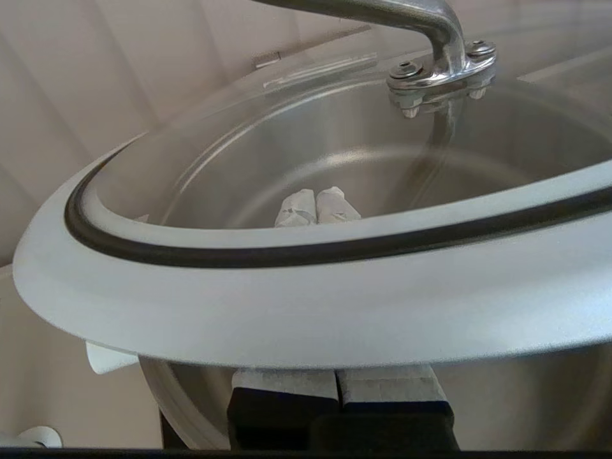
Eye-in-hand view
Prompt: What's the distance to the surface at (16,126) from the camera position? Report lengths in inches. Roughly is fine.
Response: About 14 inches.

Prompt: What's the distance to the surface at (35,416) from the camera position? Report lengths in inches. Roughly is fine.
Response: About 13 inches.

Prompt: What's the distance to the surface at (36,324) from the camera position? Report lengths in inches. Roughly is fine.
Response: About 15 inches.

